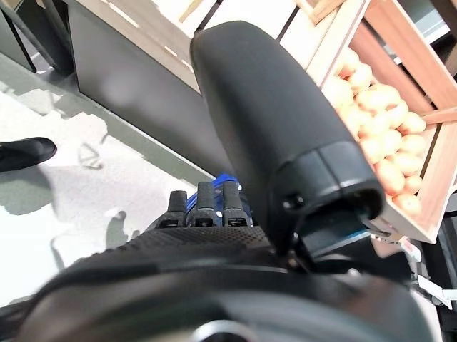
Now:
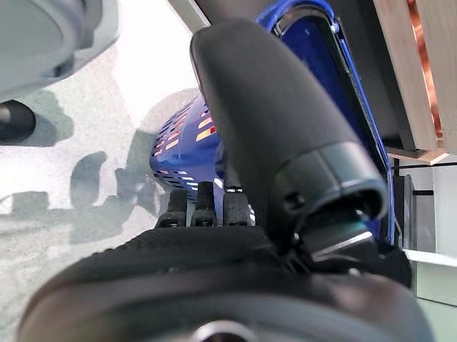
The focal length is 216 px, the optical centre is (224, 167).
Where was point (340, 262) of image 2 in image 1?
on the gripper
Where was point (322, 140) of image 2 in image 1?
on the gripper
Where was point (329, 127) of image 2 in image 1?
on the gripper
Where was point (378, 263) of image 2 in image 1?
on the gripper
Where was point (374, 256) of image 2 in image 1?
on the gripper
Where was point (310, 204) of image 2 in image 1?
on the gripper
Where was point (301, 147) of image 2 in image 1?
on the gripper
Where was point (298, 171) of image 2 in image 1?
on the gripper
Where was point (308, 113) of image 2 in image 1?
on the gripper
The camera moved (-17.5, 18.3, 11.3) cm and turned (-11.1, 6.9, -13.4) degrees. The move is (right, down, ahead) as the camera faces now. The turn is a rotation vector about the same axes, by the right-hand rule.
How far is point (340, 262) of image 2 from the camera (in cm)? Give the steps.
Same point in image 1: it moves with the camera, so can't triangulate
Estimated depth ≈ 5.5 cm
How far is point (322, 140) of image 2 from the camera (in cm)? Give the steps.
Same point in image 1: it moves with the camera, so can't triangulate
Estimated depth ≈ 5.5 cm
